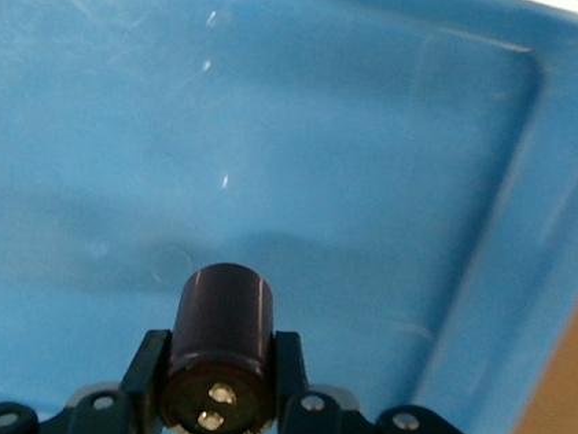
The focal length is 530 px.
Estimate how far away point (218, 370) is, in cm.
12.8
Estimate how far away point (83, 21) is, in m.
0.174
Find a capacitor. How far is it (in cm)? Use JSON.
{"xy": [217, 394], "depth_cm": 13.0}
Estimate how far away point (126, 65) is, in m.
0.179
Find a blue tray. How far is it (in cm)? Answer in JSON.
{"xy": [107, 72], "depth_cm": 18.0}
